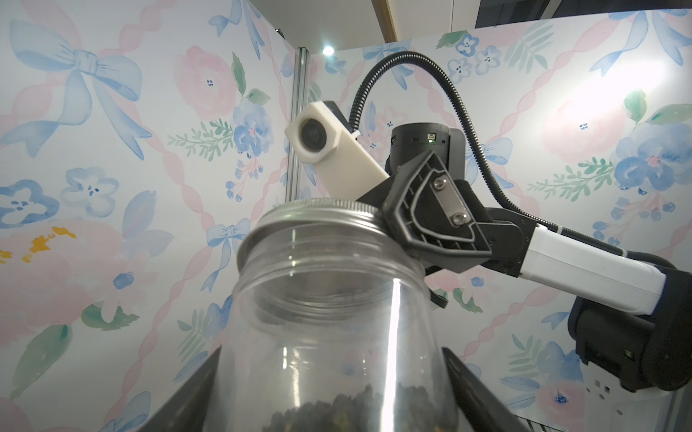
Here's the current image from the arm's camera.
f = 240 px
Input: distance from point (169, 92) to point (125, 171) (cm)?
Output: 16.6 cm
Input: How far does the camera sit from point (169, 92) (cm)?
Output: 46.6 cm
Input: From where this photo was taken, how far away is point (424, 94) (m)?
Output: 0.669 m
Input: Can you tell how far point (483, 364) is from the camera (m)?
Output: 0.666 m
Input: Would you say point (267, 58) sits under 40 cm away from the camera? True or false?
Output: false
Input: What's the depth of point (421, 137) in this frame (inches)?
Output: 8.8 in
